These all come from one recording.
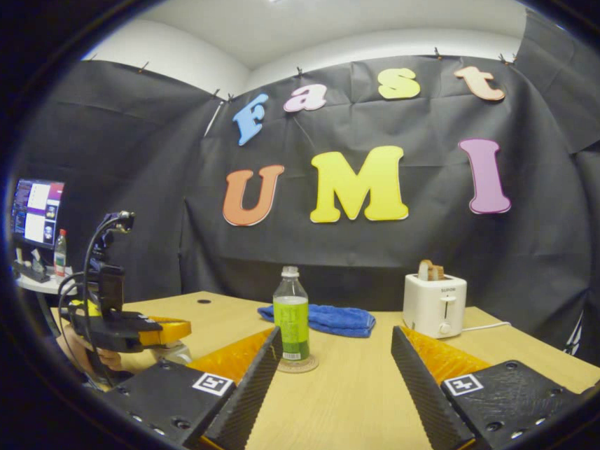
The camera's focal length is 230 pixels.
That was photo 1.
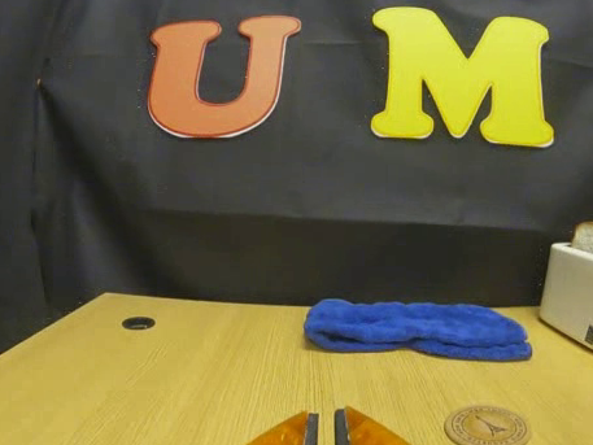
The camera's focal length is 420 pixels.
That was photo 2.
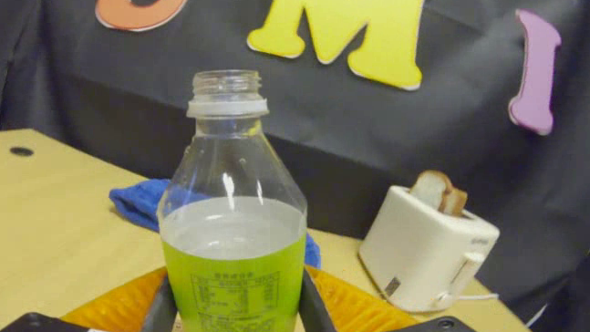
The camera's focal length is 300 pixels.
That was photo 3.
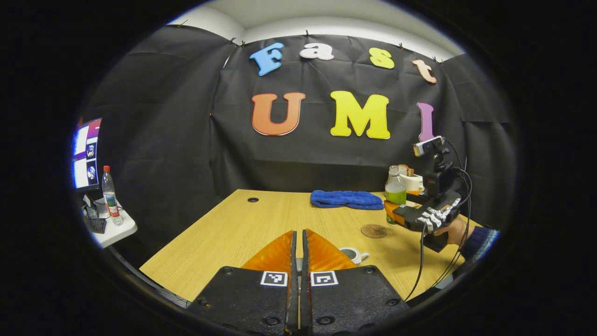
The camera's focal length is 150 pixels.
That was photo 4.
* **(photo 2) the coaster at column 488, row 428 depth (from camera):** 32.3 cm
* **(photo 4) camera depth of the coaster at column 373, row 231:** 39.7 cm
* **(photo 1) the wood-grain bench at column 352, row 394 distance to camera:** 23.5 cm
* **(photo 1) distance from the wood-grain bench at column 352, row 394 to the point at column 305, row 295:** 20.8 cm
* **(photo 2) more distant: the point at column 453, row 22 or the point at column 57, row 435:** the point at column 453, row 22
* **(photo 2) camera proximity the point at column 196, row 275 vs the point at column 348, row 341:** the point at column 348, row 341
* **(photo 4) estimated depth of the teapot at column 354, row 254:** 24.2 cm
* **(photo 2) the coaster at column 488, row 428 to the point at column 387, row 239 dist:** 42.3 cm
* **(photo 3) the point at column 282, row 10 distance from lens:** 52.6 cm
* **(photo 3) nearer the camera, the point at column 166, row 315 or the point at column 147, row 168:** the point at column 166, row 315
